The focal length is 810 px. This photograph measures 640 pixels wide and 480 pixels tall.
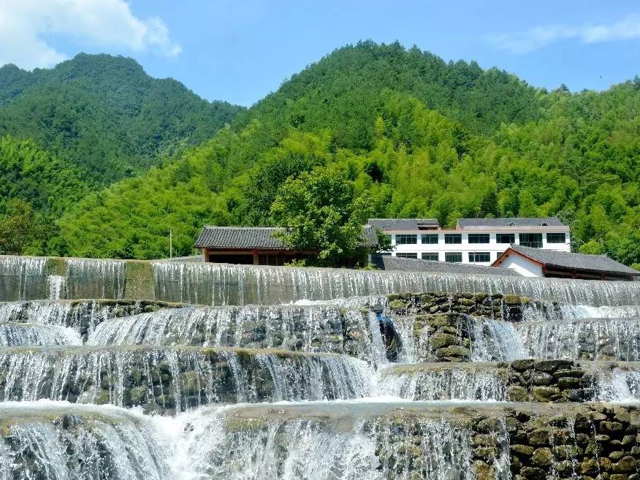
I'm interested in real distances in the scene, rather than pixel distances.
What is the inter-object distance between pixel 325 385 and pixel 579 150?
65.9 m

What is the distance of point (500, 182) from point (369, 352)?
5763 cm

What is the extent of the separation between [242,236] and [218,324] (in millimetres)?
21965

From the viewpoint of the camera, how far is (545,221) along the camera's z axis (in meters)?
60.8

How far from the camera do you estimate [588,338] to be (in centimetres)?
1612

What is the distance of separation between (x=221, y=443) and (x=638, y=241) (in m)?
49.6

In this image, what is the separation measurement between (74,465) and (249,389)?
3.52 meters

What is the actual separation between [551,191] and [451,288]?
46578 mm

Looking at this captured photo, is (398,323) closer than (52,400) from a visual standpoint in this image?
No

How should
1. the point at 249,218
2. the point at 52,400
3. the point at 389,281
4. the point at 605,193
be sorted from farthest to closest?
the point at 605,193 → the point at 249,218 → the point at 389,281 → the point at 52,400

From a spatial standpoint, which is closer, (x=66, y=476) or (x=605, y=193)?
(x=66, y=476)

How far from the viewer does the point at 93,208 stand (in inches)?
2487

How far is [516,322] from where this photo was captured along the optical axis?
56.6 ft

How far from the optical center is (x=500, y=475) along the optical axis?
915 cm

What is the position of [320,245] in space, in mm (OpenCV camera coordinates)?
(15, 250, 34406)

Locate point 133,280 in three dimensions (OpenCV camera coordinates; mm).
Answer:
(-5338, 1150, 23086)

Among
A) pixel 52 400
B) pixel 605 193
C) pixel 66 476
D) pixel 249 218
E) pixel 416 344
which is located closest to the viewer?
pixel 66 476

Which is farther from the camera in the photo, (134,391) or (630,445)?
(134,391)

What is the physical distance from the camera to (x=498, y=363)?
12879mm

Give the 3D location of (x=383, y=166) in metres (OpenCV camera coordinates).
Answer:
(5.62, -6.49, 72.04)

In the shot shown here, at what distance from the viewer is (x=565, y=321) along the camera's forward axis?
1654 centimetres

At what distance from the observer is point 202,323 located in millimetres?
15457

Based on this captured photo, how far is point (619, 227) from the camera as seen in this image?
6029 centimetres
